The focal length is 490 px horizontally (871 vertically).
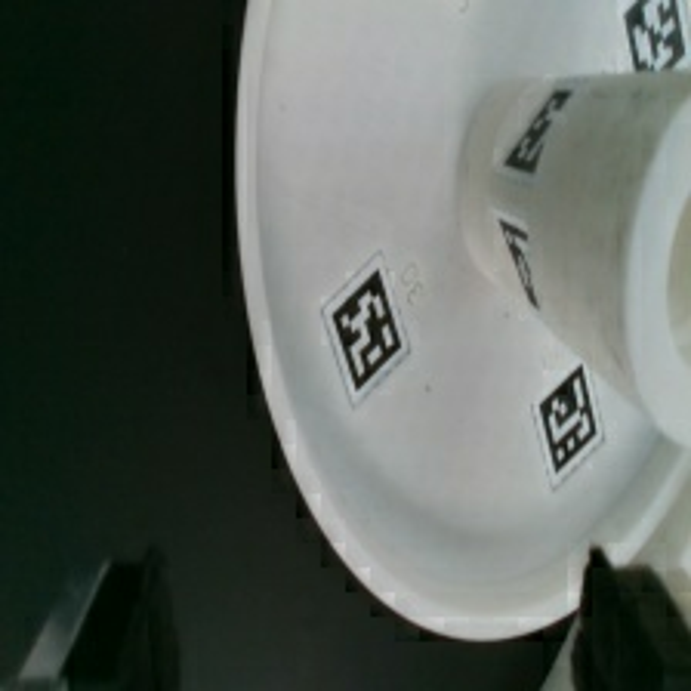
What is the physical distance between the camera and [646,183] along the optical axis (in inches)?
3.63

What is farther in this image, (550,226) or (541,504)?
(541,504)

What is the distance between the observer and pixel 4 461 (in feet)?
0.58

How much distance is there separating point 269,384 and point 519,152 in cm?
9.1

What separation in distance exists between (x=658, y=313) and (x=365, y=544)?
0.11 m

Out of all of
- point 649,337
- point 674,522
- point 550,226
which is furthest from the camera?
point 674,522

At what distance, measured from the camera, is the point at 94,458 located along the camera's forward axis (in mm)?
181

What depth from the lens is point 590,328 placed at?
0.355ft

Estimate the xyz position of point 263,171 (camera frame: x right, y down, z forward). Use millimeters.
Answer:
(-30, -32, 166)

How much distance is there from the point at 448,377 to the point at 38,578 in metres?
0.16

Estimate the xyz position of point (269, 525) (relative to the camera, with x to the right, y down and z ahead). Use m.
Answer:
(-0.032, 0.042, 0.196)

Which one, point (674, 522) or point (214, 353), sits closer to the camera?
point (214, 353)

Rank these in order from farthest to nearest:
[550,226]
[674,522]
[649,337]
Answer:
[674,522] → [550,226] → [649,337]

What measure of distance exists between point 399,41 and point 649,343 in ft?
0.34

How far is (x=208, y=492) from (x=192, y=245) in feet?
0.18

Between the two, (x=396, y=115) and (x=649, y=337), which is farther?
(x=396, y=115)

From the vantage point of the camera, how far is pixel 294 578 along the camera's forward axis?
0.20 m

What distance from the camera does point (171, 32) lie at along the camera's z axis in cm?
16.3

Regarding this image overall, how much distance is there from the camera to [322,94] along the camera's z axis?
168 mm

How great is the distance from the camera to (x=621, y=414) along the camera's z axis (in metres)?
0.21

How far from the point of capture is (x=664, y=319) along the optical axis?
0.312 ft

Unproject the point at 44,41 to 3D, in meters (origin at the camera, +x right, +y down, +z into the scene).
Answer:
(-0.099, -0.054, 0.158)

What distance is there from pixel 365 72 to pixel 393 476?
87 millimetres
